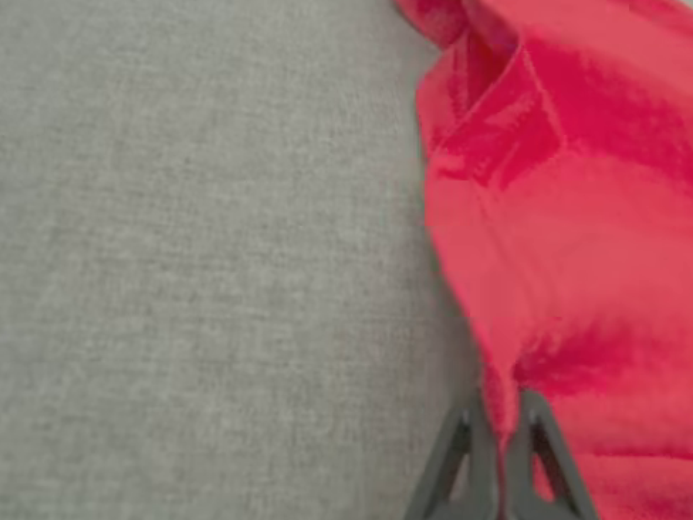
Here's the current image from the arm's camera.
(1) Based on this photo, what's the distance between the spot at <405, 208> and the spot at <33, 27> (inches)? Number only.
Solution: 5
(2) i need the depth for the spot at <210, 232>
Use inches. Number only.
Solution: 6
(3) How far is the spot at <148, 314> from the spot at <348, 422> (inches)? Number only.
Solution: 2
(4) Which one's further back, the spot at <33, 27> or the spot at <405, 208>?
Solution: spot at <33, 27>
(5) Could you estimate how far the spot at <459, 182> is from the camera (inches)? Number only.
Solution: 7
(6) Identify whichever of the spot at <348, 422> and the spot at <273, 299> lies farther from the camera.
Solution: spot at <273, 299>
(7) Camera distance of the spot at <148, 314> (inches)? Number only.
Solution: 6
